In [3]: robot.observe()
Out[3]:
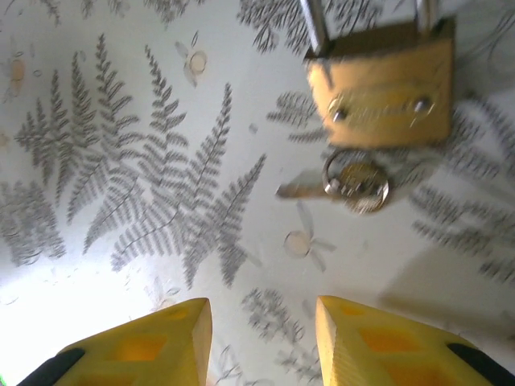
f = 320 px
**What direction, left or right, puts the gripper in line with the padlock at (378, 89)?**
right

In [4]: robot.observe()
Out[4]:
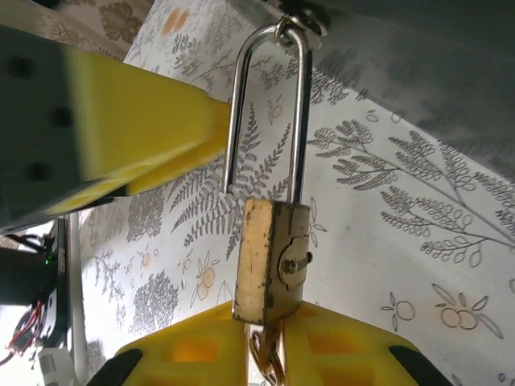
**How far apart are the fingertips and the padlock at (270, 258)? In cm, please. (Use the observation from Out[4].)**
3.3

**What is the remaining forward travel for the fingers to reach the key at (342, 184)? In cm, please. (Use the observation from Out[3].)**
1.6

